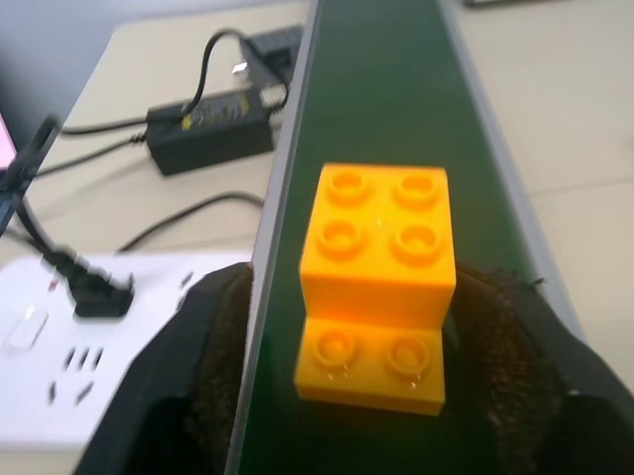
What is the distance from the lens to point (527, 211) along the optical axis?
137 mm

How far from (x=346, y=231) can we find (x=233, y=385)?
0.140ft

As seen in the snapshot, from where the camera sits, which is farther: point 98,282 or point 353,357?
point 98,282

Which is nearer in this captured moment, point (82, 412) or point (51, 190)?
point (82, 412)

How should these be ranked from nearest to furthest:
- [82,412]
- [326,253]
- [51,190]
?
[326,253] < [82,412] < [51,190]

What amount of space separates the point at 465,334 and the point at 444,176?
0.131 feet

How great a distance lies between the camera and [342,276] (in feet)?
0.288

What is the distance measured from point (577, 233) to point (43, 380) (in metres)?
0.283

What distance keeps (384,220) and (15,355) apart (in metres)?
0.193

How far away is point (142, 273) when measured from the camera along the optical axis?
0.669ft

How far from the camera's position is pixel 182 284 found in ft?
0.658

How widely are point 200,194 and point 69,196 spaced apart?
10.7 centimetres

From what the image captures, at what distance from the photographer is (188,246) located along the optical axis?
0.251 metres

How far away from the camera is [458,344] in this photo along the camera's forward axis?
103 millimetres

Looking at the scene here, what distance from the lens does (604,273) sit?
200 mm

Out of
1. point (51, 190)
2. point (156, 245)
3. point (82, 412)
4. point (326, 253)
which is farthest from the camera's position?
point (51, 190)

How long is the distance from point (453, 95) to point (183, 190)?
196 mm

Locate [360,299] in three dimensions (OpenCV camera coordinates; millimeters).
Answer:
(10, 14, 91)

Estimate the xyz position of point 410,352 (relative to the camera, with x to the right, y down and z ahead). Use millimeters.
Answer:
(22, 27, 93)

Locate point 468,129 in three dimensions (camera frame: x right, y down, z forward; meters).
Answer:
(0.066, -0.048, 0.170)

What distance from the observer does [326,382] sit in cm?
9.2

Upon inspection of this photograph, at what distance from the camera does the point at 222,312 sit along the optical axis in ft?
0.248
